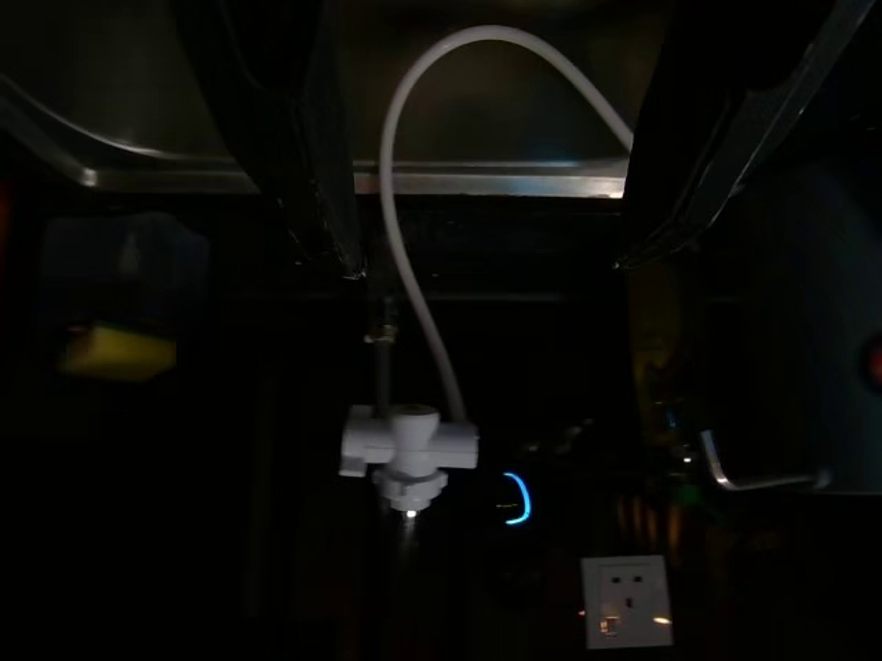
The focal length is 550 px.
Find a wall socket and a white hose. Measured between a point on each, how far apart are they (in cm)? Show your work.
Wall socket: pixel (626, 585), depth ≈ 52.9 cm
White hose: pixel (488, 33), depth ≈ 46.6 cm
Offset across the image ≈ 52.1 cm
Depth offset = 52.9 − 46.6 = 6.3 cm
Straight-line distance = √(offset across the image² + depth offset²) = √(52.1² + 6.3²) = 52.5 cm
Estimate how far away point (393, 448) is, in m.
0.33
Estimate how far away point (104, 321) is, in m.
0.47
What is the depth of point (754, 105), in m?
0.07
